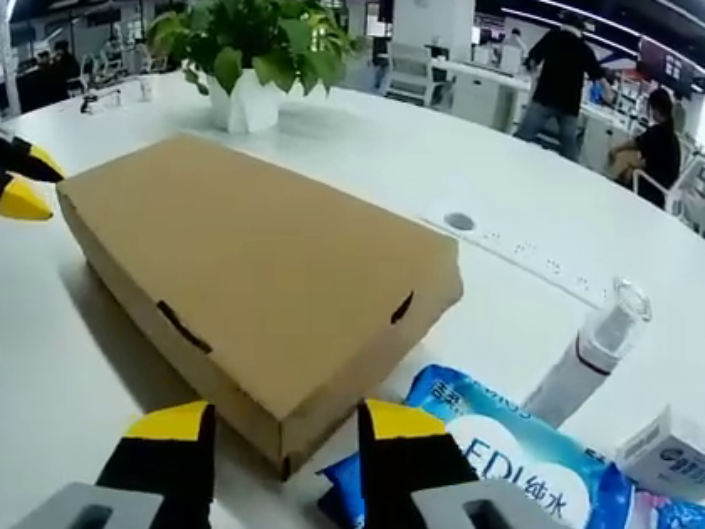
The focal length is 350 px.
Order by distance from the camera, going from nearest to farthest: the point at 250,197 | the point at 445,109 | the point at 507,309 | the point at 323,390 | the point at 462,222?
the point at 323,390
the point at 250,197
the point at 507,309
the point at 462,222
the point at 445,109

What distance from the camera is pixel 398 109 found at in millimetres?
881

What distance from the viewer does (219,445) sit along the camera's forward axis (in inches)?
6.99

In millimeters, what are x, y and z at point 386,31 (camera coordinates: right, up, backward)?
(729, 3732, -4829)

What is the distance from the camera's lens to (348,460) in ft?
0.468

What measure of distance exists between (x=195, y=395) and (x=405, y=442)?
6.51 inches

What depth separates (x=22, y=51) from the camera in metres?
3.053

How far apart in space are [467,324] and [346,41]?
618 mm

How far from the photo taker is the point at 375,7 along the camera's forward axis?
4.873 m

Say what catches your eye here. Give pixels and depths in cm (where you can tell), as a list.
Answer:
- closed box (259, 274): 16.0 cm
- blue packet (553, 484)
- small white carton (678, 455)
- white bottle (595, 350)

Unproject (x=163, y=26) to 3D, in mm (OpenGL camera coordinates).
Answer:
(-322, 439, -467)

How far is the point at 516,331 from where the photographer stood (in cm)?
28.4

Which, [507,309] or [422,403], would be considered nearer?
[422,403]

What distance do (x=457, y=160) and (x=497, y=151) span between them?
15.7 centimetres

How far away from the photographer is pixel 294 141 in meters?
0.592

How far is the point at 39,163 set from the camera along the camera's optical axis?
215 mm

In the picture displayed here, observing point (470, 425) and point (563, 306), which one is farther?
point (563, 306)

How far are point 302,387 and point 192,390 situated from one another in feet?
0.425
